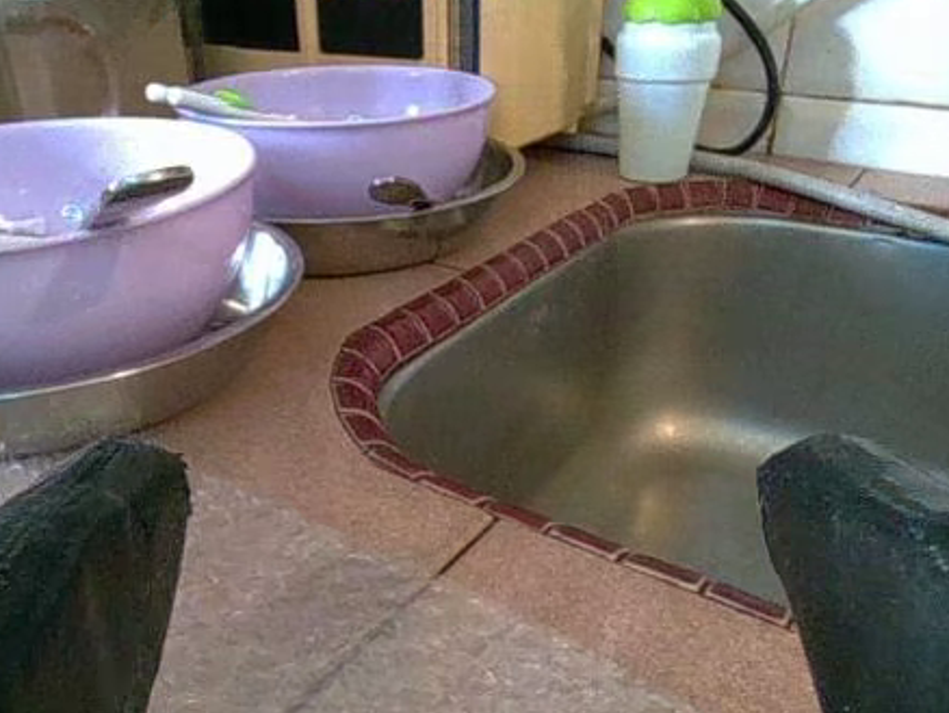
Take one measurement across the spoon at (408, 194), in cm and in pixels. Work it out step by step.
Physical size ≈ 2.7 cm
Endpoints: (369, 185), (432, 200)
Apparent size = √((432 − 369)² + (200 − 185)²) = 65 px
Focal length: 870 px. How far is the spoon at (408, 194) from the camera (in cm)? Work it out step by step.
Depth = focal length × physical size / apparent size = 870 × 2.7 / 65 = 36.1 cm
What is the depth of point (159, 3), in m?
0.47
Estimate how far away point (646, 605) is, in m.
0.19
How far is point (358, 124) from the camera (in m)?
0.33
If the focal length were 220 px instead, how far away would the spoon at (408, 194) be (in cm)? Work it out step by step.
Depth = focal length × physical size / apparent size = 220 × 2.7 / 65 = 9.1 cm
